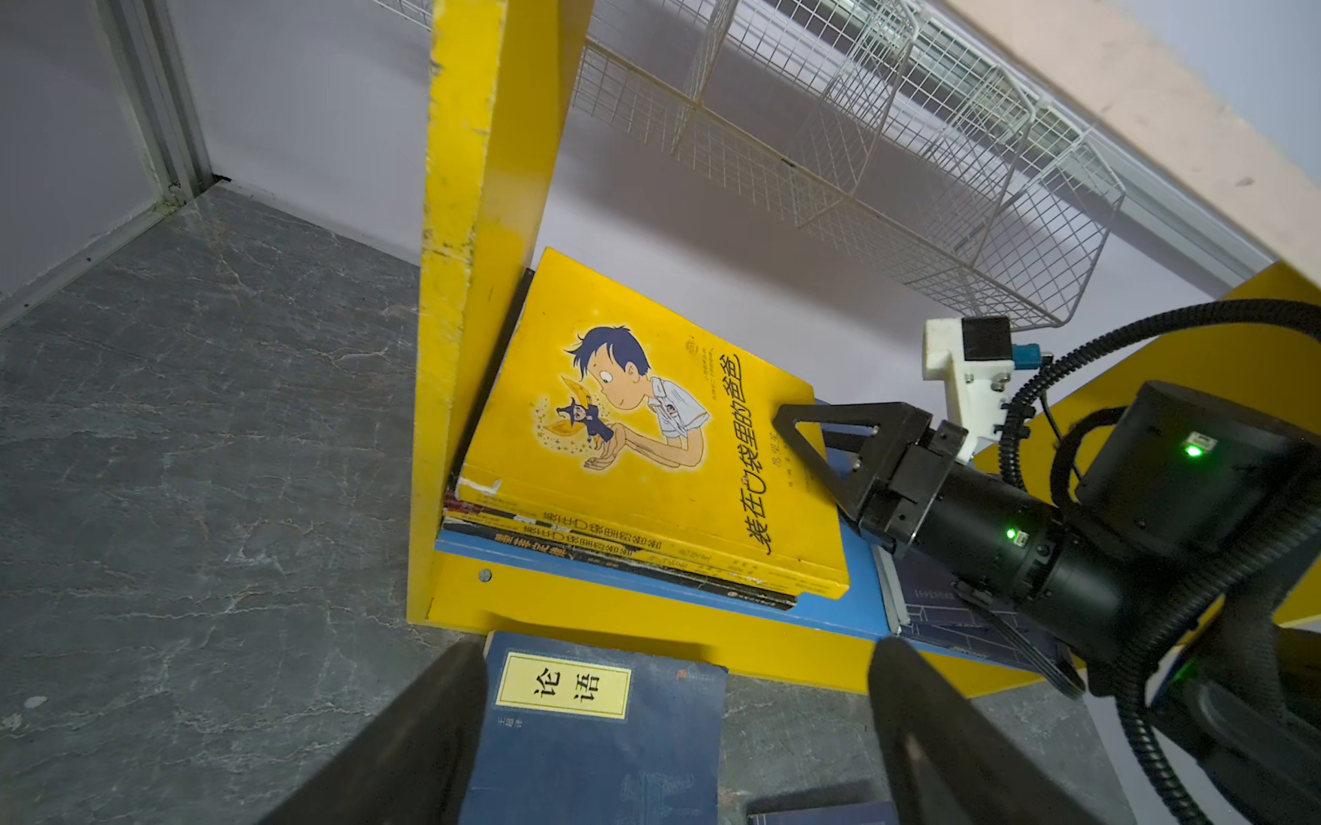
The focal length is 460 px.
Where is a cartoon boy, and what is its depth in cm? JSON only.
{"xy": [607, 353], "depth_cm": 26.6}
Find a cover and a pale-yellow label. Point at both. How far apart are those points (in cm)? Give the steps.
Cover: at (603, 723), depth ≈ 33.6 cm
Pale-yellow label: at (543, 683), depth ≈ 33.1 cm
Difference across the image ≈ 5.1 cm
Depth difference = 33.6 - 33.1 = 0.5 cm
Distance = sqrt(difference across the image^2 + depth difference^2) = sqrt(5.1^2 + 0.5^2) = 5.1 cm
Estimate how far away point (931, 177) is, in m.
0.470
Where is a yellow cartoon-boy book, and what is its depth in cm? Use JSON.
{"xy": [626, 445], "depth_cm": 24.2}
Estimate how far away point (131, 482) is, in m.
0.310
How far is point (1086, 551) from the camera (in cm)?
21.5
